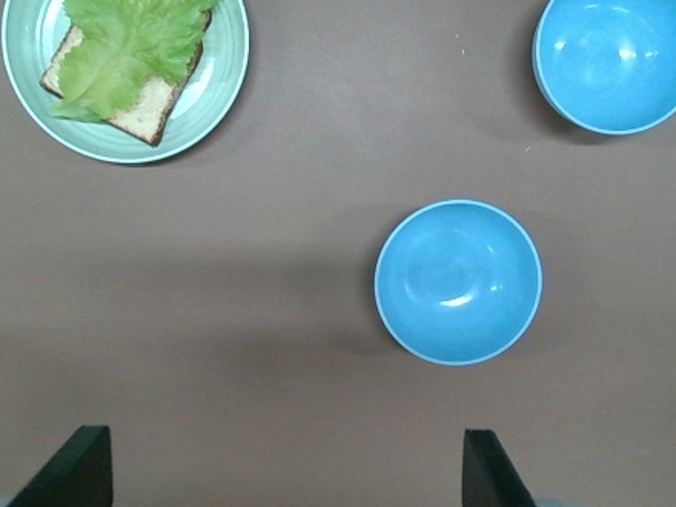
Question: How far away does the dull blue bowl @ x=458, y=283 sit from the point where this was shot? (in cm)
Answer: 52.2 cm

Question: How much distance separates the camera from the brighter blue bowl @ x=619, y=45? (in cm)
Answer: 49.3 cm

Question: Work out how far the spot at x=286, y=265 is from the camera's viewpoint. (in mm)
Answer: 526 mm

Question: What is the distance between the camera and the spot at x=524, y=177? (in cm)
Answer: 52.1 cm

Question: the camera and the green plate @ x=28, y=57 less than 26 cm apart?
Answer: no

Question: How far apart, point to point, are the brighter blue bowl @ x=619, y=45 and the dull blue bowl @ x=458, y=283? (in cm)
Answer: 24.3 cm

